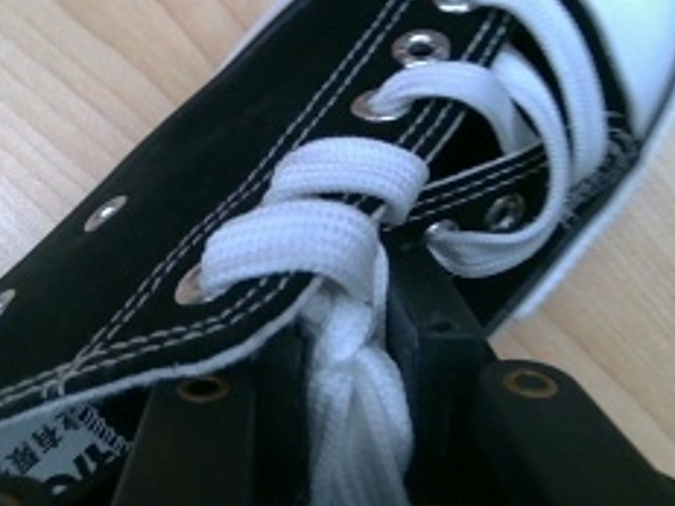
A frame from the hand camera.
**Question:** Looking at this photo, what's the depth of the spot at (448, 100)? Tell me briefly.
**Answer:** Looks like 102 mm.

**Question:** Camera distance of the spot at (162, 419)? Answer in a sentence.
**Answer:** It's roughly 66 mm from the lens.

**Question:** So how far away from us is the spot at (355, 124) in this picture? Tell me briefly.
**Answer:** Somewhere near 99 mm.

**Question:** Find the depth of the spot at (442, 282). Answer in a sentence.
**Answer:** That's 91 mm.

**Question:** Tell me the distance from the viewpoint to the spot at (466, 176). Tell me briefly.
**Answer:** Roughly 111 mm from the viewpoint.

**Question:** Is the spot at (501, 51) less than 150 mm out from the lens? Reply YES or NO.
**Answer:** YES

